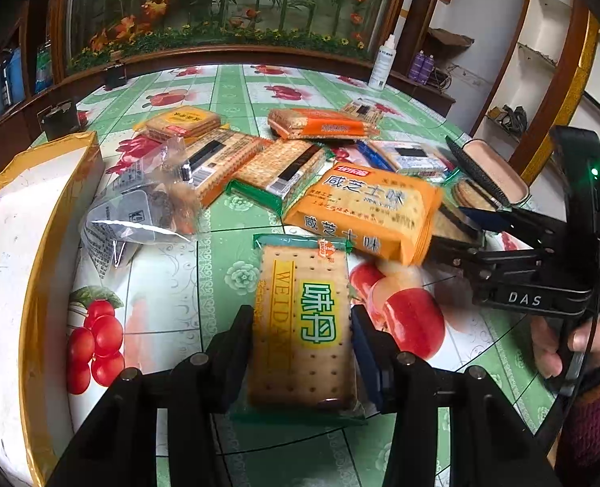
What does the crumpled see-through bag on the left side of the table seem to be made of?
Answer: It seems to be made of thin clear plastic.
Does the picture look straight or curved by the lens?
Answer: It looks curved, with the table edge bowed as if by a wide-angle lens.
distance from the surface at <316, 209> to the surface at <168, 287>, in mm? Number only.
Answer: 107
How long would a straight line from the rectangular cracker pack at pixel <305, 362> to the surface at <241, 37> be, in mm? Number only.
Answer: 1368
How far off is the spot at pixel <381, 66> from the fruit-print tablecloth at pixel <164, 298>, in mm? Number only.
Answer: 694
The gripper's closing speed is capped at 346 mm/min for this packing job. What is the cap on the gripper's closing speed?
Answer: 346 mm/min
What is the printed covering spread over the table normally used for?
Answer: Protecting and decorating a table
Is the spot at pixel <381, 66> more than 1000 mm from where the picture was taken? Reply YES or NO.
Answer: NO
